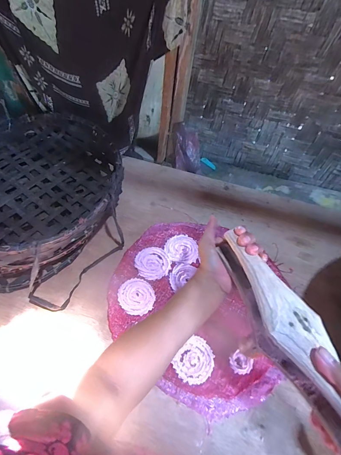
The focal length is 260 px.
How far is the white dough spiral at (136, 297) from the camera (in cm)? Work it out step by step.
Endpoints: (117, 297), (155, 297)
True size ≈ 8.0 cm
Size in pixels = 155 - 117 = 38 px
Distance = focal length * true size / size in pixels = 260 * 8.0 / 38 = 54.7 cm
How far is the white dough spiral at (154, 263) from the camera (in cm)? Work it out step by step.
Endpoints: (134, 263), (171, 263)
True size ≈ 8.4 cm
Size in pixels = 171 - 134 = 37 px
Distance = focal length * true size / size in pixels = 260 * 8.4 / 37 = 59.0 cm
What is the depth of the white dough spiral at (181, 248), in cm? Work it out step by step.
Endpoints: (163, 248), (197, 248)
True size ≈ 7.9 cm
Size in pixels = 197 - 163 = 34 px
Distance = focal length * true size / size in pixels = 260 * 7.9 / 34 = 60.4 cm
